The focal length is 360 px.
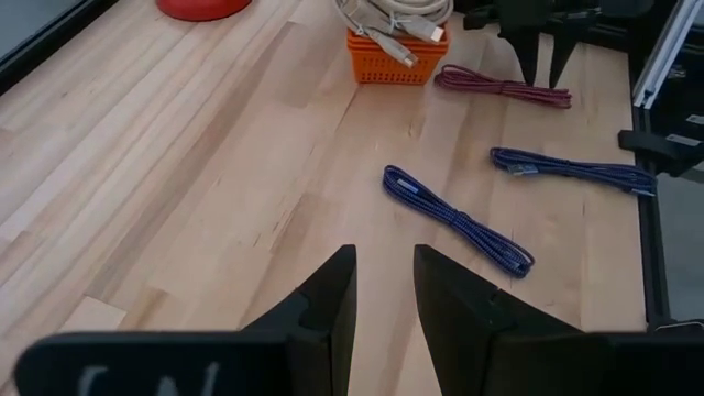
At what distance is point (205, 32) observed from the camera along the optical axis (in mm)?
490

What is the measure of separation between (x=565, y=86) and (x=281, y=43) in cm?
38.4

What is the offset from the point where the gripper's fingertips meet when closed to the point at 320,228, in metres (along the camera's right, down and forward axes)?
(-0.043, 0.007, 0.236)

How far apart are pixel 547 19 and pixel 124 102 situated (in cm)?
48.6

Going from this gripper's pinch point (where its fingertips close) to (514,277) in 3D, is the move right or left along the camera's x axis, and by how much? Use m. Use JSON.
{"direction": "right", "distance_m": 0.137}

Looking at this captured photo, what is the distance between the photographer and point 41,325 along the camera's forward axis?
11.47 inches

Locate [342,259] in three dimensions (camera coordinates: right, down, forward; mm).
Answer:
(-3, 15, 94)

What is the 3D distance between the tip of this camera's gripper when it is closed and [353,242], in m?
0.231

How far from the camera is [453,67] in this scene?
0.467 m

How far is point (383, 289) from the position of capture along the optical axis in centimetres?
31.8

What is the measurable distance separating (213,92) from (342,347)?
42.6cm

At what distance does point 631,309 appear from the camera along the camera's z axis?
318 mm

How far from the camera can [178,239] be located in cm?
33.5

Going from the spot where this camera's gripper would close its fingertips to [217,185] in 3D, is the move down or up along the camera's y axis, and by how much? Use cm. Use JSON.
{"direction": "up", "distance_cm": 3.5}

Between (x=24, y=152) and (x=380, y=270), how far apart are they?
396 mm

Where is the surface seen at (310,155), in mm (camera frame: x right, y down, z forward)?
(-48, -50, 389)

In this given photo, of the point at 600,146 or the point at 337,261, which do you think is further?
the point at 600,146

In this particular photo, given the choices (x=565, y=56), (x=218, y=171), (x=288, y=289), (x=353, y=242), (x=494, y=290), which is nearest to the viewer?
(x=494, y=290)

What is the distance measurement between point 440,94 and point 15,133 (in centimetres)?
48.8

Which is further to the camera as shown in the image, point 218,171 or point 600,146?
point 600,146

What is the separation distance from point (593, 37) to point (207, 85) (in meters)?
0.536

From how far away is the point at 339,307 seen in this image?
69 millimetres

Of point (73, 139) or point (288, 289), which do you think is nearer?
point (288, 289)

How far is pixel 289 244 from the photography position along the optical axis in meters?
0.336

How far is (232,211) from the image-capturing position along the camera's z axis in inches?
13.83

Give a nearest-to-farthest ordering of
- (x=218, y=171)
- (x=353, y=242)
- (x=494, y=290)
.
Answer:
1. (x=494, y=290)
2. (x=353, y=242)
3. (x=218, y=171)

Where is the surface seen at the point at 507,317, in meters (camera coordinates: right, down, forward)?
(0.027, 0.020, 0.062)
